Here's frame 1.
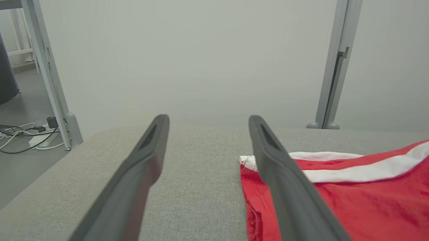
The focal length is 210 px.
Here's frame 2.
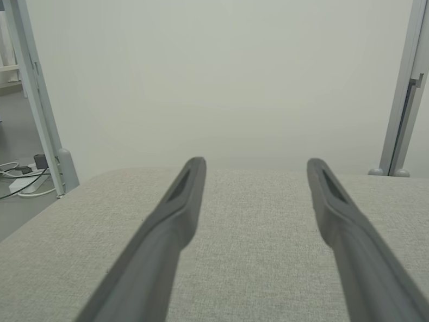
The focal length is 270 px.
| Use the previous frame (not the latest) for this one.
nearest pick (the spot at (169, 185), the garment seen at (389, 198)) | The garment seen at (389, 198). |
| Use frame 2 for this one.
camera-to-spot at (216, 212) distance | 36 cm. |
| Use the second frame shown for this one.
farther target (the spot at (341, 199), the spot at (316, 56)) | The spot at (316, 56). |
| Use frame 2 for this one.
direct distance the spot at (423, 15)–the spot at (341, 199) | 70 cm. |
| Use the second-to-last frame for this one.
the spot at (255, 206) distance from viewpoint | 24 cm. |
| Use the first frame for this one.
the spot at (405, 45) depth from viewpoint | 60 cm. |
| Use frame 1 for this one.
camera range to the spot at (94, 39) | 71 cm. |
